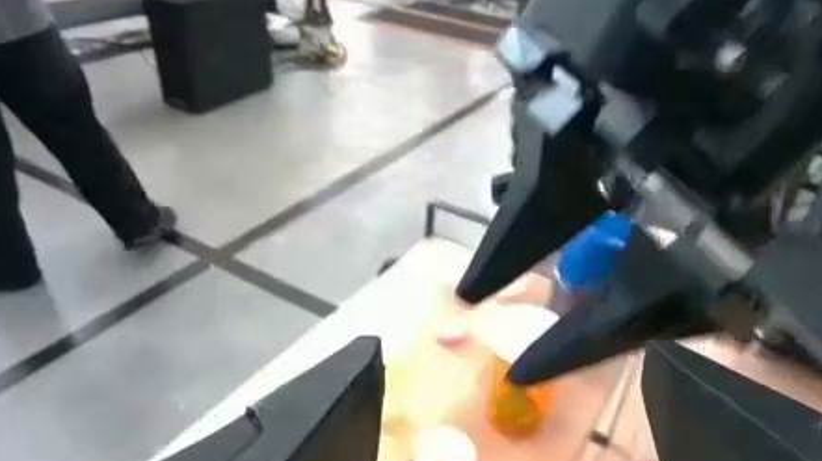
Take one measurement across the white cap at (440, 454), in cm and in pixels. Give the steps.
Physical span ~ 2.8 cm
Edges: (415, 454), (477, 454)
Span in the image = 477 - 415 = 62 px
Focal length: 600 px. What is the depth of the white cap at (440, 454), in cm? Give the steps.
Depth = focal length * physical span / span in the image = 600 * 2.8 / 62 = 27.1 cm
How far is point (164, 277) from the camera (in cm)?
205.0
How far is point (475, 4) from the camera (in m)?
5.51
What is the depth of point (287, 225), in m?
2.38
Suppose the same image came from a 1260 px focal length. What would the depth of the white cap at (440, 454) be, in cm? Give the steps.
Depth = focal length * physical span / span in the image = 1260 * 2.8 / 62 = 56.9 cm
